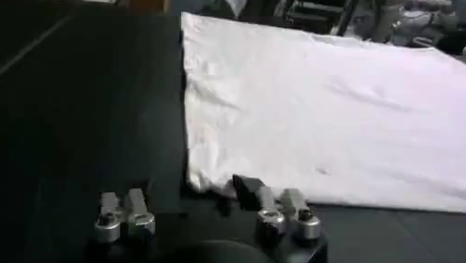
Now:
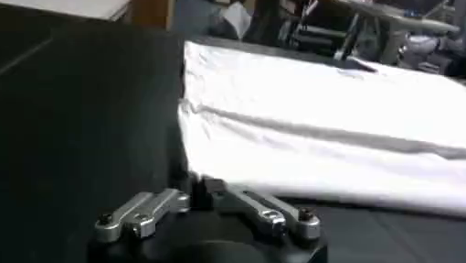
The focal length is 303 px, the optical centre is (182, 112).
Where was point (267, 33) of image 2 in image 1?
[263, 10]
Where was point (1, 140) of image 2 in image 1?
[32, 115]
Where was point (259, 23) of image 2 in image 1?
[255, 0]
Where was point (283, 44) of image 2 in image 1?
[279, 21]
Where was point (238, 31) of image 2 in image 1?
[234, 9]
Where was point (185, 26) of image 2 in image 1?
[181, 4]
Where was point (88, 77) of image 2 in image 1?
[97, 59]
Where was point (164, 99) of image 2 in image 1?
[168, 77]
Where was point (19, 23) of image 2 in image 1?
[27, 9]
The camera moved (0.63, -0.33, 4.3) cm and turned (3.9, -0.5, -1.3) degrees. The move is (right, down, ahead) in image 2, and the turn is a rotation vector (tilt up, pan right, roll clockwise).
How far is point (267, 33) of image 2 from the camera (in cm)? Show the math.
Same point in image 1: (263, 10)
Lens distortion: small
Corrected for the turn = (263, 10) rotated by (-3.9, 0.5, 1.3) degrees = (266, 34)
Shift in x = 266 − 267 = -1 px, too small to triangulate
Depth ≈ 162.2 cm
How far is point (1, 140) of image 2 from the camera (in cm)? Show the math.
Same point in image 1: (32, 115)
Lens distortion: small
Corrected for the turn = (32, 115) rotated by (-3.9, 0.5, 1.3) degrees = (35, 132)
Shift in x = 35 − 1 = 34 px
Pixels from centre = 35 − 182 = -147 px
Depth = (focal length × move right − pixels from centre × move ahead) / shift = (303 × 0.63 − (-147) × 4.3) / 34 = (190.89 − (-632.1)) / 34 = 822.99 / 34 = 24.2 cm
